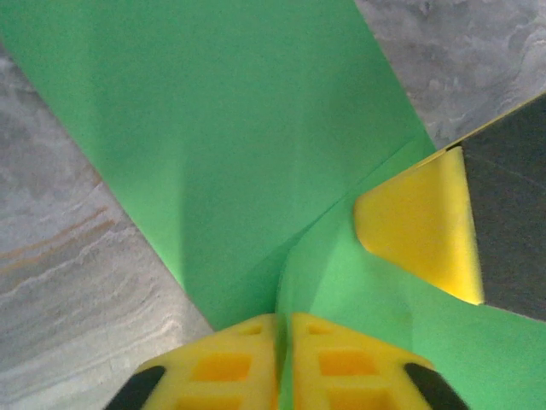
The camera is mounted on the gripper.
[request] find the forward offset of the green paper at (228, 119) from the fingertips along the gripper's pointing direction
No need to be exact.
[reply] 3cm
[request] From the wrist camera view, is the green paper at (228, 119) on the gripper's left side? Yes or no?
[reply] yes
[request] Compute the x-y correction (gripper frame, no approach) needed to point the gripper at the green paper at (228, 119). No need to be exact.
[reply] left: 2cm; up: 5cm
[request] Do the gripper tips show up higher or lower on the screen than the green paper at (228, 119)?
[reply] lower
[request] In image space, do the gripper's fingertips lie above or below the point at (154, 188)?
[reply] below
